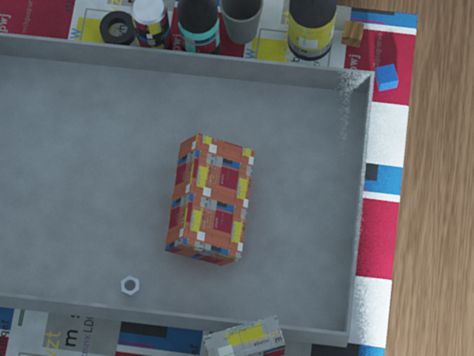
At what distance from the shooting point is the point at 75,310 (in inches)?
71.28

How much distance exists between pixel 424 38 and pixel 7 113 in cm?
106.1

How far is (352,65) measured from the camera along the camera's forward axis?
1.968 m

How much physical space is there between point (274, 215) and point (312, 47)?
263 millimetres

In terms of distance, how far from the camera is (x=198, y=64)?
6.308 ft

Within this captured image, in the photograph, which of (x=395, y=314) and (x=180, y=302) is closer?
(x=180, y=302)

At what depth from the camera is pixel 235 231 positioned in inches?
71.62

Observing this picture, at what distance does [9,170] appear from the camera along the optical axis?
1918 millimetres

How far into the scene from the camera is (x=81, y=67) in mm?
1972

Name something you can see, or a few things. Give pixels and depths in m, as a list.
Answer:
- block (386,77): 1.931 m

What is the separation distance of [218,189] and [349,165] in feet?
0.716

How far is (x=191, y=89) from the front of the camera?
1957mm

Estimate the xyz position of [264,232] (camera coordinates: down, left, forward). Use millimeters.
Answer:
(80, -41, 1878)

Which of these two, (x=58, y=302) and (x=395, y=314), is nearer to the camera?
(x=58, y=302)

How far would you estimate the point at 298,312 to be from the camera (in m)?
1.837

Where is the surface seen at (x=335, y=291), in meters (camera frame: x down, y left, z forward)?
(0.165, -0.144, 1.847)

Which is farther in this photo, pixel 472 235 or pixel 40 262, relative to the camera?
pixel 472 235

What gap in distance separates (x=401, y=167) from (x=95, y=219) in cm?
46.4
